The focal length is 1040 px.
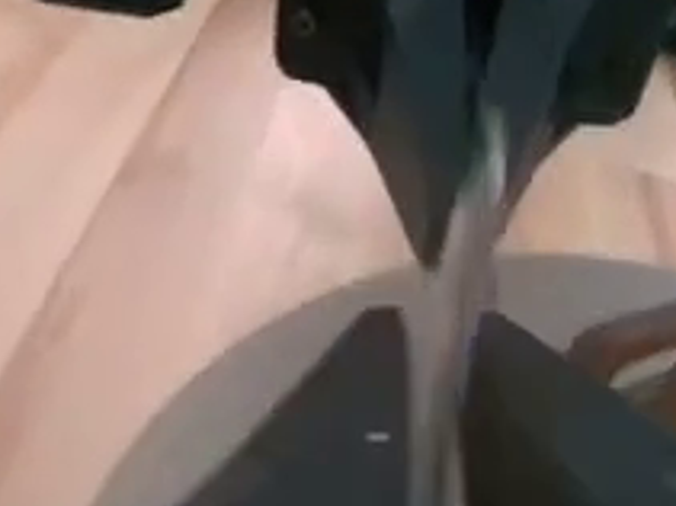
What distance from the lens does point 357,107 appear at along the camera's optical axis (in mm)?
190

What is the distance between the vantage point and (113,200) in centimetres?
35.8

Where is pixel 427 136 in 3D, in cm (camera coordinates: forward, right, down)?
(14.5, 1.3, -1.7)

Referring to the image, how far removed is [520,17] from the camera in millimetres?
158

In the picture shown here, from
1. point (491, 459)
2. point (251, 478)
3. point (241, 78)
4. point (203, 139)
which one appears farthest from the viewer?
point (241, 78)

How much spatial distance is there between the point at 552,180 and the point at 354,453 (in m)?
0.370

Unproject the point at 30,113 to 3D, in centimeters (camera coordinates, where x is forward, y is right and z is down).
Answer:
(38.5, -11.4, -5.2)

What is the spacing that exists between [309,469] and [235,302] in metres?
0.264

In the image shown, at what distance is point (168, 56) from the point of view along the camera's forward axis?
0.439 metres

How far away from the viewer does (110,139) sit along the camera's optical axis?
38.4 cm

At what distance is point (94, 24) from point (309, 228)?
0.153 m

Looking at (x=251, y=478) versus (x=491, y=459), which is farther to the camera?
(x=491, y=459)

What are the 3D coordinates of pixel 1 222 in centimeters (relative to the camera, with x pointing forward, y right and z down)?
(33.7, -10.9, -1.0)

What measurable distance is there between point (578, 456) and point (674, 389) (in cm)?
24.0

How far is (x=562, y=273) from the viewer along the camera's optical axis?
381 millimetres

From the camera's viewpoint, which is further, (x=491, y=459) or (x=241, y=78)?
(x=241, y=78)

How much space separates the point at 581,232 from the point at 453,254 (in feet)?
0.938

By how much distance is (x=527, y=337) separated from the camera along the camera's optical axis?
98mm

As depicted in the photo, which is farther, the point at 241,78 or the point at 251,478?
the point at 241,78

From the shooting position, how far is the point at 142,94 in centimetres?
41.3

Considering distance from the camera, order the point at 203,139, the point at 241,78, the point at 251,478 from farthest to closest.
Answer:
the point at 241,78 → the point at 203,139 → the point at 251,478

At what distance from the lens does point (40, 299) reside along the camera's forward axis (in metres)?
0.315

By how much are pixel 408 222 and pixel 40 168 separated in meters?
0.242
